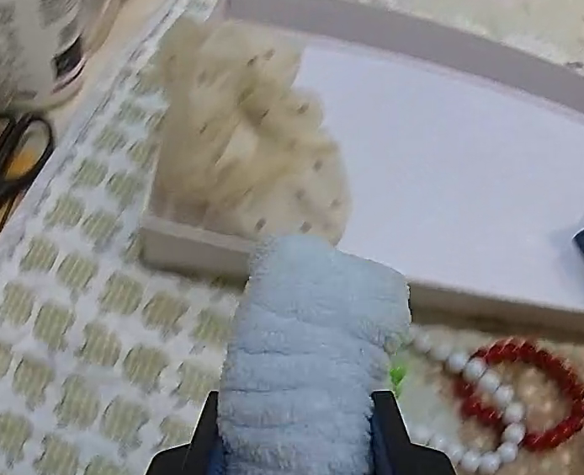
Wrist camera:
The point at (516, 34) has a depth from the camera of 424 mm.
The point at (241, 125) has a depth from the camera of 233 mm.
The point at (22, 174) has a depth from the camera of 242 mm.
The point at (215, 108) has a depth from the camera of 219 mm.
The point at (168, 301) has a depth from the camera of 226 mm.
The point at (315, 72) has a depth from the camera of 327 mm.
